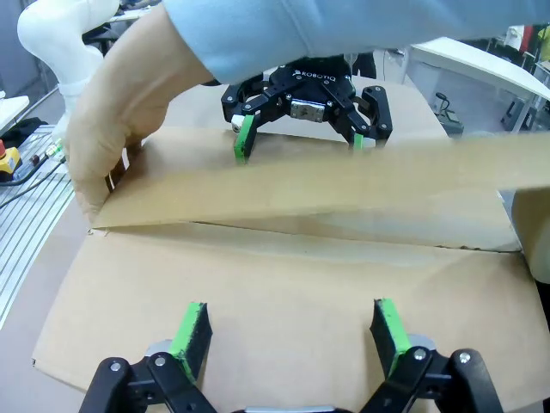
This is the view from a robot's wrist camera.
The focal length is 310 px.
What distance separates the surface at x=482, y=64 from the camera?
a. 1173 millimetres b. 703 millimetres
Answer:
a.
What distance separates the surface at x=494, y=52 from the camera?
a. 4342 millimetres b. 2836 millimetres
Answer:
a.
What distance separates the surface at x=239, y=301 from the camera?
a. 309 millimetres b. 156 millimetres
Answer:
b.
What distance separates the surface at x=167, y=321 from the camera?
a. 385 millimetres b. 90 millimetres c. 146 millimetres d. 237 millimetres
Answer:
c.
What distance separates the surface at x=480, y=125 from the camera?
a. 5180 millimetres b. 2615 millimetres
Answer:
b.
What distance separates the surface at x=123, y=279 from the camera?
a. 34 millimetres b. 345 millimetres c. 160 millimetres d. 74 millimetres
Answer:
c.
